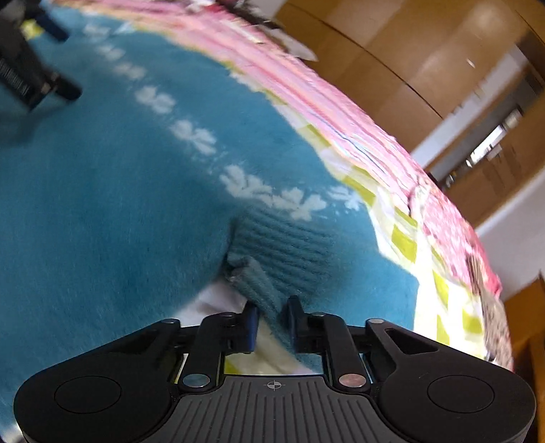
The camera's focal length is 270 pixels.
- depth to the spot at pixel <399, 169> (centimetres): 67.4
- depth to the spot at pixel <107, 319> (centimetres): 10.5
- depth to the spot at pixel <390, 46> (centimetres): 161.5
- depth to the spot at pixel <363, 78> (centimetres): 184.1
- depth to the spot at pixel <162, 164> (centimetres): 18.6
